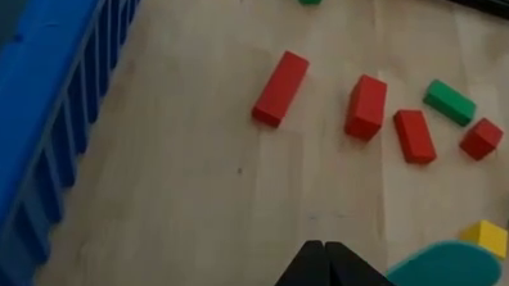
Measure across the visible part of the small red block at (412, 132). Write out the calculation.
Real size ~ 6.2 cm
Edges: (405, 111), (423, 163)
Size in the image = sqrt((423 - 405)**2 + (163 - 111)**2) = 55 px
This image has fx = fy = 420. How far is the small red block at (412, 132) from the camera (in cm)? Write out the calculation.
Depth = focal length * real size / size in the image = 420 * 6.2 / 55 = 47.3 cm
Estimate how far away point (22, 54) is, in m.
0.151
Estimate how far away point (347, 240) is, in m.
0.381
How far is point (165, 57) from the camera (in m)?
0.419
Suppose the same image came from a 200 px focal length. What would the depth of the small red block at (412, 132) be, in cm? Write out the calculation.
Depth = focal length * real size / size in the image = 200 * 6.2 / 55 = 22.5 cm
